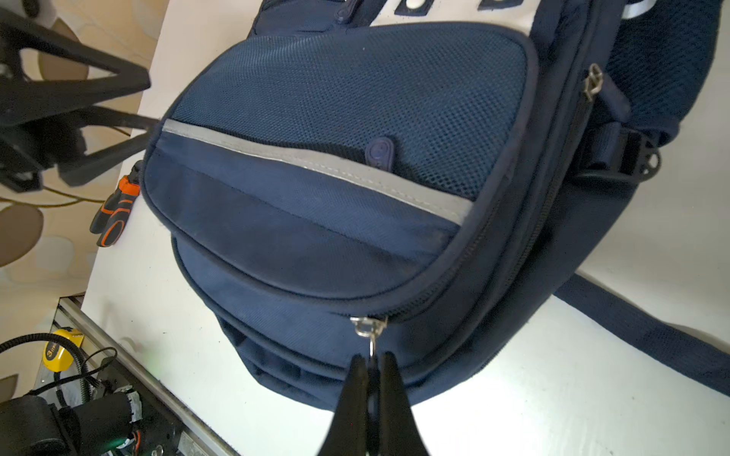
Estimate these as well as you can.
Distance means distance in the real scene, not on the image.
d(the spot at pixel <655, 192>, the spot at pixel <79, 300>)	883 mm
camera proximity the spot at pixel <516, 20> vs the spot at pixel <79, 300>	The spot at pixel <516, 20>
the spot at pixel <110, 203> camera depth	448 mm
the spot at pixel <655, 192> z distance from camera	181 mm
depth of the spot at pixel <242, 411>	294 mm
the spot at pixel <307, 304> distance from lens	103 mm
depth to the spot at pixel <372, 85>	121 mm
